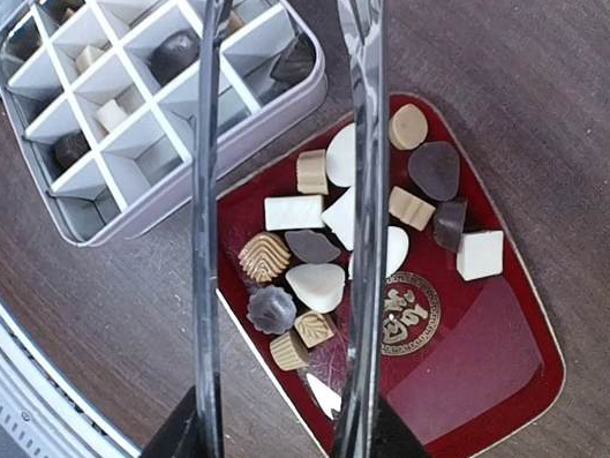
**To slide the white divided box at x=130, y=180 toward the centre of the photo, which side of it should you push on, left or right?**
left

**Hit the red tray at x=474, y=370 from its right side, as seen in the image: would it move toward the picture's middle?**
yes

